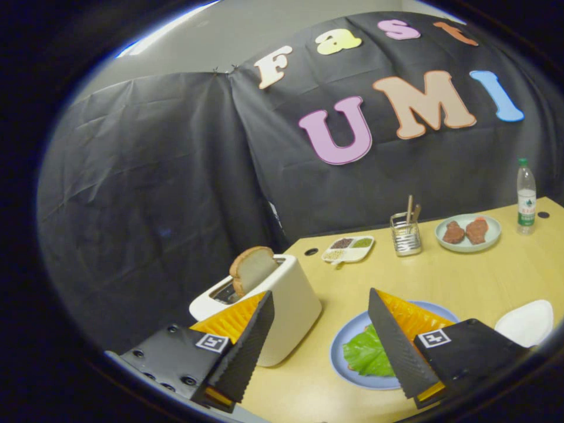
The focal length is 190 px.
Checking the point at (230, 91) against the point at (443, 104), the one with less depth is the point at (443, 104).
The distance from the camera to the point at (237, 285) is 266 mm.
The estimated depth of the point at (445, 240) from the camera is 364 mm.
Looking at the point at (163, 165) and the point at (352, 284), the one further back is the point at (163, 165).
